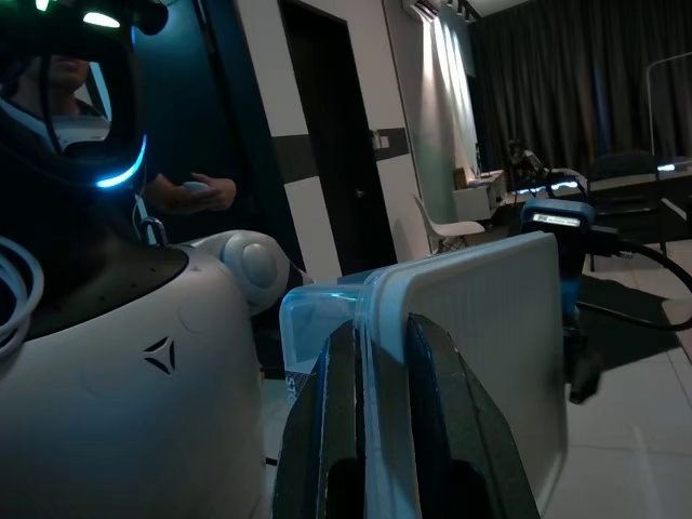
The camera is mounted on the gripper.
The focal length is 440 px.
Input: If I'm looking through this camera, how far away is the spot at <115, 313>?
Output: about 219 millimeters
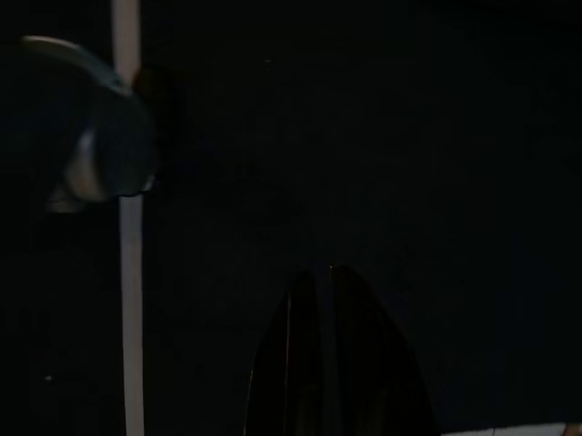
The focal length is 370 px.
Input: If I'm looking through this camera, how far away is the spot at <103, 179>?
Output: about 225 millimeters
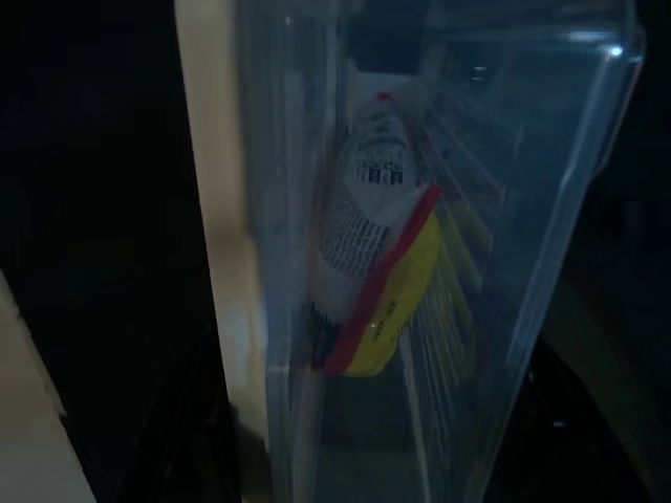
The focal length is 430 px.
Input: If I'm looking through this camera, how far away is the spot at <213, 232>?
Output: about 60 millimeters
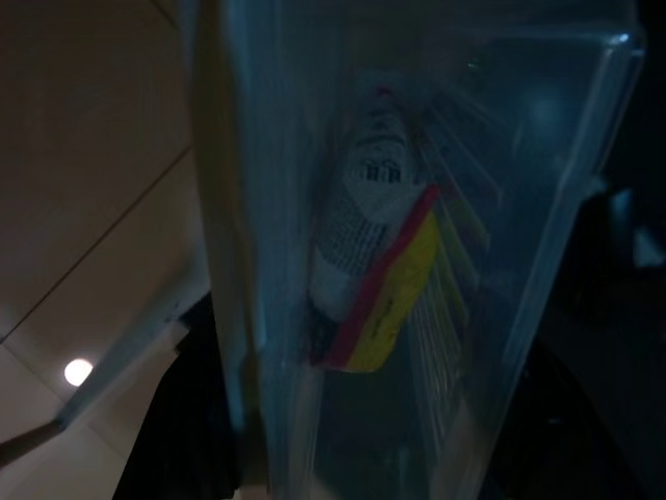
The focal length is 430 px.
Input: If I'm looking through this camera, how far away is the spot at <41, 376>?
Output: about 661 millimeters
